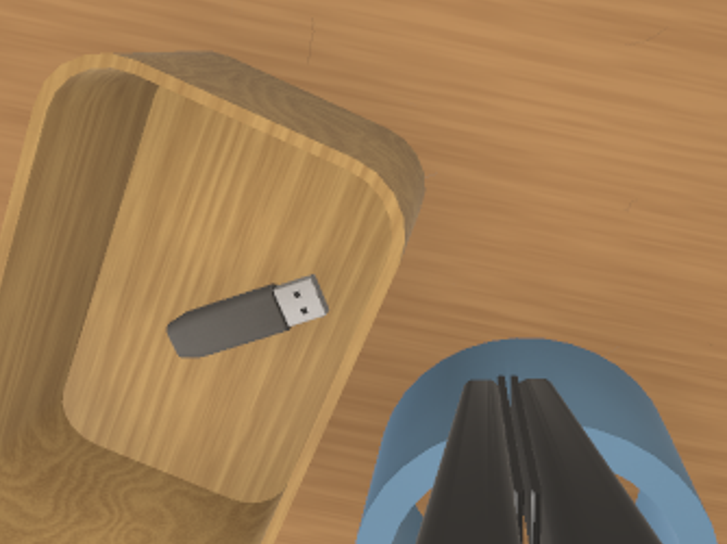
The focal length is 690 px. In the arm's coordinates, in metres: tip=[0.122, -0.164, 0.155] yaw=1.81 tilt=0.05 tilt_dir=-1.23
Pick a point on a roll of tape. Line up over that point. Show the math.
Roll of tape: at (601, 416)
Where the gripper would land: (499, 274)
Error right in the image ≈ 0.024 m
Error up in the image ≈ -0.023 m
Image right, in the arm's axes = (cos(yaw), sin(yaw)) = (cos(1.81), sin(1.81)) = (-0.237, 0.972)
Image up, in the arm's axes = (-sin(yaw), cos(yaw)) = (-0.972, -0.237)
Move = error right × image right + error up × image up = 0.024 × (-0.237, 0.972) + (-0.023) × (-0.972, -0.237) = (0.017, 0.029) m
New position = tip + move = (0.122, -0.164) + (0.017, 0.029) = (0.139, -0.135) m
Distance to move = √(0.017² + 0.029²) = 0.034 m
Already lined up (within 0.02 m)? 0.034 ≥ 0.02, so no
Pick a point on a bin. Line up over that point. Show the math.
Bin: at (96, 299)
Where the gripper would land: (499, 274)
Error right in the image ≈ -0.122 m
Error up in the image ≈ -0.007 m
Image right, in the arm's axes = (cos(yaw), sin(yaw)) = (cos(1.81), sin(1.81)) = (-0.237, 0.972)
Image up, in the arm's axes = (-sin(yaw), cos(yaw)) = (-0.972, -0.237)
Move = error right × image right + error up × image up = -0.122 × (-0.237, 0.972) + (-0.007) × (-0.972, -0.237) = (0.036, -0.117) m
New position = tip + move = (0.122, -0.164) + (0.036, -0.117) = (0.158, -0.281) m
Distance to move = √(0.036² + (-0.117)²) = 0.122 m
Already lined up (within 0.02 m)? 0.122 ≥ 0.02, so no
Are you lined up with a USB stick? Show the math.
USB stick: at (247, 316)
Where the gripper would land: (499, 274)
Error right in the image ≈ -0.073 m
Error up in the image ≈ -0.009 m
Image right, in the arm's axes = (cos(yaw), sin(yaw)) = (cos(1.81), sin(1.81)) = (-0.237, 0.972)
Image up, in the arm's axes = (-sin(yaw), cos(yaw)) = (-0.972, -0.237)
Move = error right × image right + error up × image up = -0.073 × (-0.237, 0.972) + (-0.009) × (-0.972, -0.237) = (0.026, -0.069) m
New position = tip + move = (0.122, -0.164) + (0.026, -0.069) = (0.148, -0.233) m
Distance to move = √(0.026² + (-0.069)²) = 0.074 m
Lined up (within 0.02 m)? 0.074 ≥ 0.02, so no
